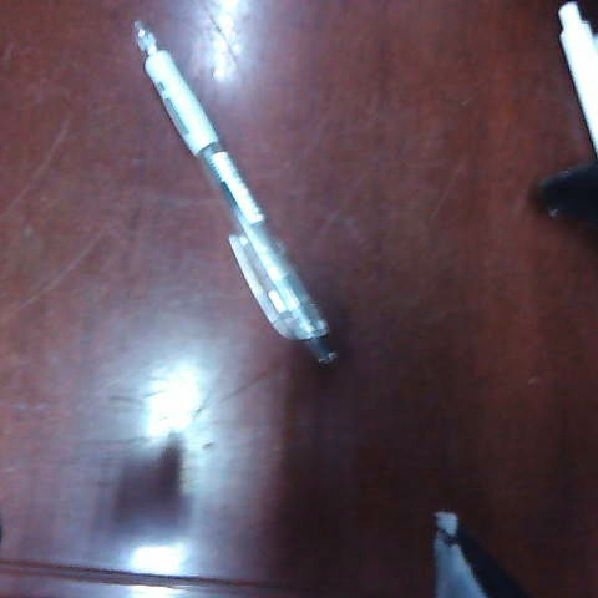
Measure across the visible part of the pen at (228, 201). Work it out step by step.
Actual size ≈ 13.9 cm
Edges: (135, 39), (321, 363)
Size in pixels = √((321 - 135)² + (363 - 39)²) = 374 px
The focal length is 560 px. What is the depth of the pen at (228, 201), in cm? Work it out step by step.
Distance from the camera = focal length · actual size / size in pixels = 560 · 13.9 / 374 = 20.8 cm
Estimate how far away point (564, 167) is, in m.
0.20
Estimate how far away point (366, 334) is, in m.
0.20
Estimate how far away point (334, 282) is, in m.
0.20
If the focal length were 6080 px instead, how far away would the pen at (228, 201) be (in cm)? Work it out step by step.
Distance from the camera = focal length · actual size / size in pixels = 6080 · 13.9 / 374 = 226.0 cm
